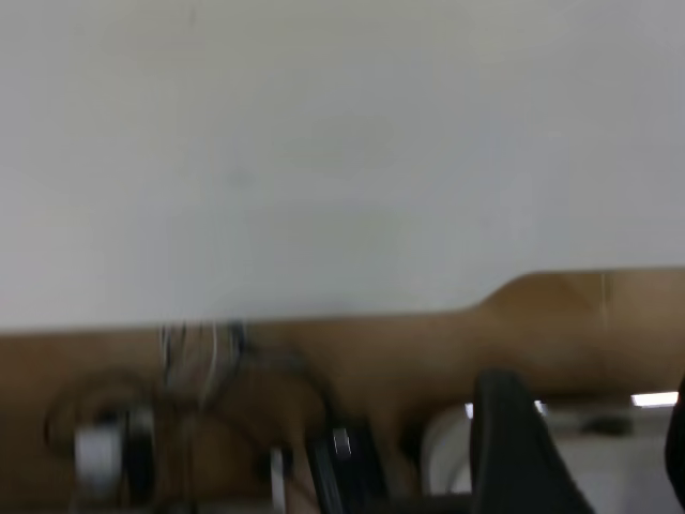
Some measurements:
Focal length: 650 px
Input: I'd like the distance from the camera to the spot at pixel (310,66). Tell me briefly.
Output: Its depth is about 46.5cm.
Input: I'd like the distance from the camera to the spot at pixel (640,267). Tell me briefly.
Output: Its depth is about 45.8cm.
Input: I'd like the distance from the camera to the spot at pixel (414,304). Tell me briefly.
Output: Its depth is about 45.8cm.
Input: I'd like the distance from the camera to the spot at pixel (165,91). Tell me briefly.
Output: Its depth is about 46.5cm.
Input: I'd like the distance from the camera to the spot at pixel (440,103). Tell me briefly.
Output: Its depth is about 46.4cm.
